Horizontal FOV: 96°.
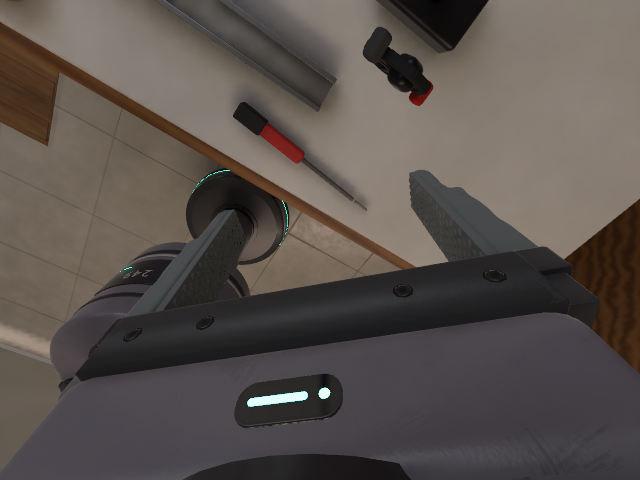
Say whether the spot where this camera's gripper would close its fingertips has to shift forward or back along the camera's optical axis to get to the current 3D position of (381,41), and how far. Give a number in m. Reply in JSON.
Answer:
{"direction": "forward", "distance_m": 0.098}

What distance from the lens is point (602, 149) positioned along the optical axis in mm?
499

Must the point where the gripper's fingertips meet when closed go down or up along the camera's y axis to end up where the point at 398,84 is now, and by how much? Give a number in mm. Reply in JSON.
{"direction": "up", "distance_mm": 153}

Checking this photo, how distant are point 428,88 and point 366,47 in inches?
3.32

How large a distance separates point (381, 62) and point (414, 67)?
0.162 ft

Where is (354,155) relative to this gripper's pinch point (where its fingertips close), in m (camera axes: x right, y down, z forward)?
(0.060, -0.130, 0.326)

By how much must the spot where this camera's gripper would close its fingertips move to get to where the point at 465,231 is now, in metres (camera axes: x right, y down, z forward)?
(0.051, 0.017, -0.081)

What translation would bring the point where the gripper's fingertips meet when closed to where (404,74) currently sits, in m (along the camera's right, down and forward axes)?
(0.087, -0.153, 0.115)

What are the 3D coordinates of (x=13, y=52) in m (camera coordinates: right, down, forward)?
(-1.216, -0.744, 1.138)

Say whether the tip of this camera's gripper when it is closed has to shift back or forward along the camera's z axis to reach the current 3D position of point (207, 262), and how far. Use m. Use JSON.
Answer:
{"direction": "back", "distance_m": 0.046}

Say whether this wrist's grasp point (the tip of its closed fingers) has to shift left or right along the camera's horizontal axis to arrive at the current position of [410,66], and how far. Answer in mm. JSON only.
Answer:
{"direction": "right", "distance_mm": 91}

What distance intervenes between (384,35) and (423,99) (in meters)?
0.112

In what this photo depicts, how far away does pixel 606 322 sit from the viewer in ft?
3.966

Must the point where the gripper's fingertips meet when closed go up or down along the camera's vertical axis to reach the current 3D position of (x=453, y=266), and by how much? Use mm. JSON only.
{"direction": "down", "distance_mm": 27}

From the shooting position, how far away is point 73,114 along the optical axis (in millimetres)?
1250

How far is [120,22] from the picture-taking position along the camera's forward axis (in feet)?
1.389

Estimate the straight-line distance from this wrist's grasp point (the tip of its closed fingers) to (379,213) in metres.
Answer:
0.398

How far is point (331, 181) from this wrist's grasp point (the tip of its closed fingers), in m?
0.345

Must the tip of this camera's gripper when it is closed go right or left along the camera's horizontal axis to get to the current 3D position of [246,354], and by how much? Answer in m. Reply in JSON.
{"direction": "left", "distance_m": 0.018}

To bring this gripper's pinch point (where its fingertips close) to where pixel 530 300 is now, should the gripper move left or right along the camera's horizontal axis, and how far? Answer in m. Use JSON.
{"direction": "right", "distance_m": 0.040}
